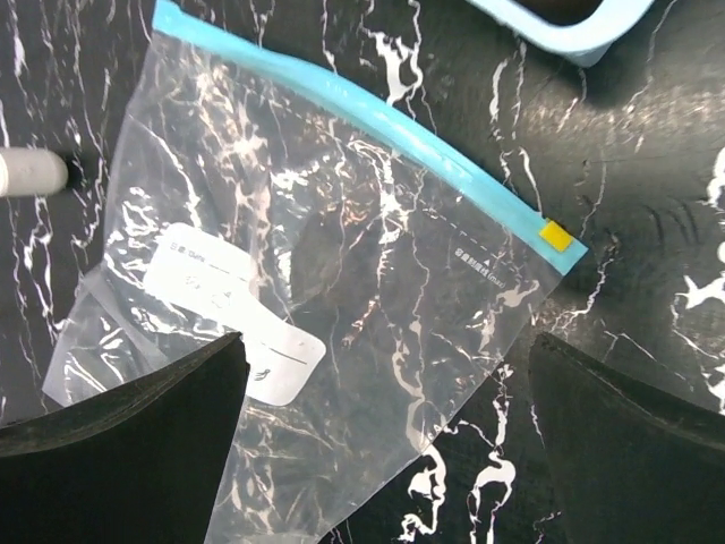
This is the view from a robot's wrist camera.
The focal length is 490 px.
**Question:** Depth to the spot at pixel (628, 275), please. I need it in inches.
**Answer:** 8.4

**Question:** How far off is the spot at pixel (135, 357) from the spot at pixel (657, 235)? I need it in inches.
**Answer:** 10.8

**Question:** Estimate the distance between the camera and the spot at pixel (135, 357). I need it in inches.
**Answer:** 11.2

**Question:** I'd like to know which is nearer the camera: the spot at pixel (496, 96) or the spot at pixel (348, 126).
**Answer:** spot at pixel (496, 96)

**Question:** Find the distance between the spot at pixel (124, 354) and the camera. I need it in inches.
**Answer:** 11.2

